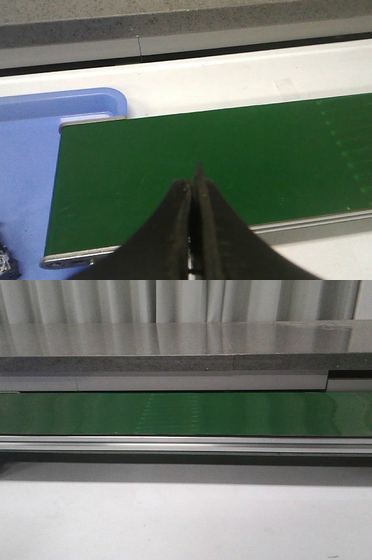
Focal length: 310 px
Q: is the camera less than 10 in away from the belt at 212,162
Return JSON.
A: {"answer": false}
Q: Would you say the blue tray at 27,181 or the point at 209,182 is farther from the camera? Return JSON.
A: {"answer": "blue tray at 27,181"}
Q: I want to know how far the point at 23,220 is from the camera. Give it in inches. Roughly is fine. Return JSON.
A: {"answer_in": 15}
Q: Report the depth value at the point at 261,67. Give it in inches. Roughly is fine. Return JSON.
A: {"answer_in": 20}
